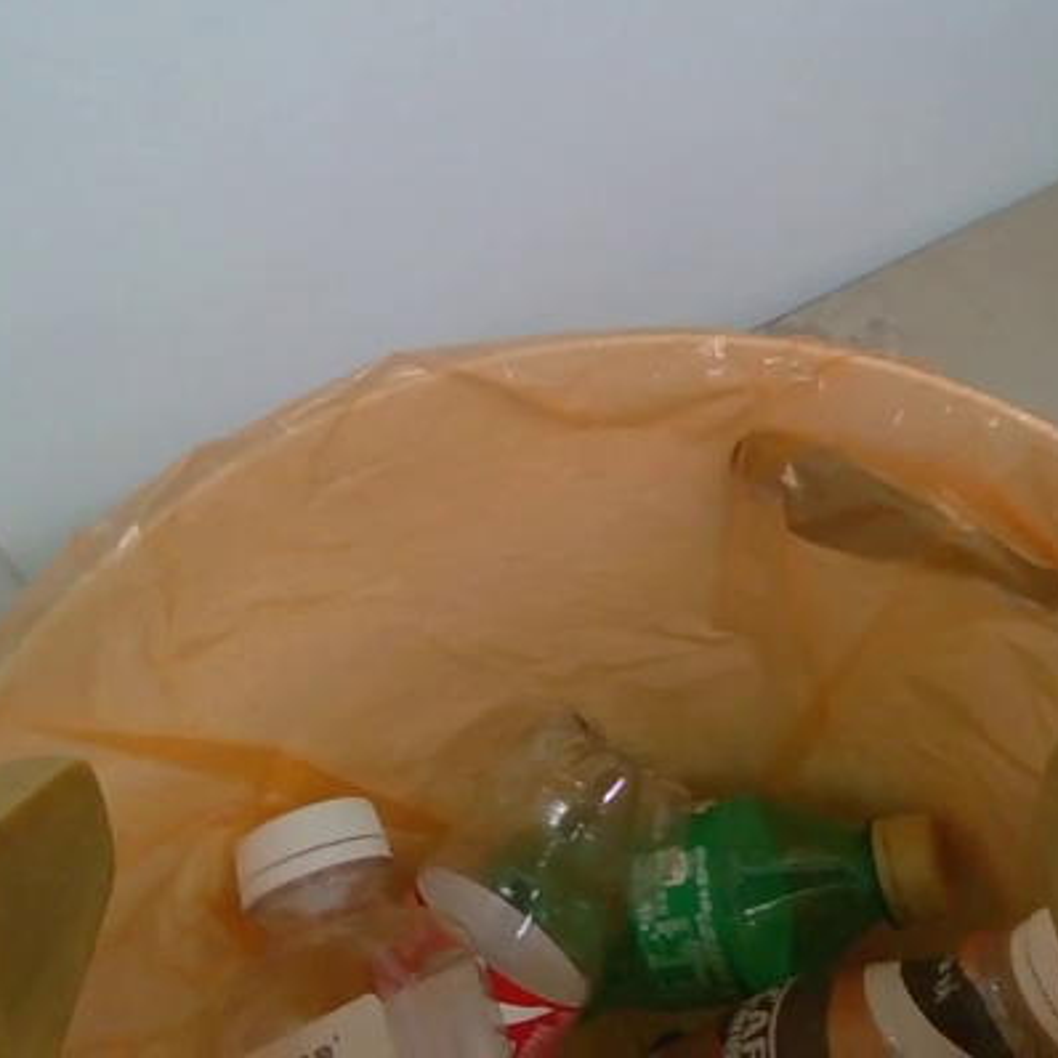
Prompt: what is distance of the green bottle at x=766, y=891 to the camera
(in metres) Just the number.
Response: 0.313

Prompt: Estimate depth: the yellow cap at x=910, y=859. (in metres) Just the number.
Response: 0.304

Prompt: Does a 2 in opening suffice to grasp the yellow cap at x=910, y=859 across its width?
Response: Yes

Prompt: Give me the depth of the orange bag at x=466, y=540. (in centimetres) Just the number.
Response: 29.8

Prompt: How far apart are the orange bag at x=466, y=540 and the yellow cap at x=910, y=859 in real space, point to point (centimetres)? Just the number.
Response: 16.2

